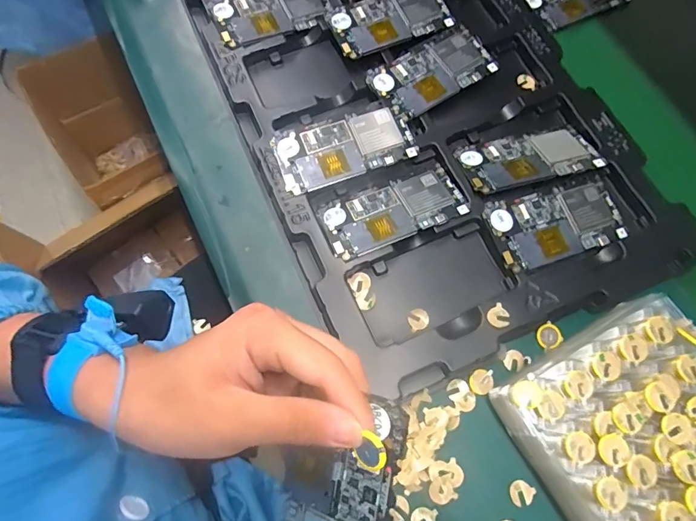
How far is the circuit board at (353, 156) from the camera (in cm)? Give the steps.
Endpoints: (278, 167), (407, 125)
Actual size ≈ 12.5 cm
Size in pixels = √((407 − 278)² + (167 − 125)²) = 136 px
Focal length ≈ 440 px
Distance = focal length × actual size ÷ size in pixels = 440 × 12.5 ÷ 136 = 40.4 cm
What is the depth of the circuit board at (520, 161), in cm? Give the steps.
Endpoints: (465, 173), (590, 143)
Actual size ≈ 11.9 cm
Size in pixels = √((590 − 465)² + (173 − 143)²) = 129 px
Distance = focal length × actual size ÷ size in pixels = 440 × 11.9 ÷ 129 = 40.6 cm
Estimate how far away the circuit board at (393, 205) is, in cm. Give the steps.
Endpoints: (327, 236), (455, 184)
Actual size ≈ 12.3 cm
Size in pixels = √((455 − 327)² + (236 − 184)²) = 138 px
Distance = focal length × actual size ÷ size in pixels = 440 × 12.3 ÷ 138 = 39.2 cm
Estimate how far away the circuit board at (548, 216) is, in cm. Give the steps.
Endpoints: (497, 240), (626, 205)
Actual size ≈ 11.8 cm
Size in pixels = √((626 − 497)² + (240 − 205)²) = 134 px
Distance = focal length × actual size ÷ size in pixels = 440 × 11.8 ÷ 134 = 38.7 cm
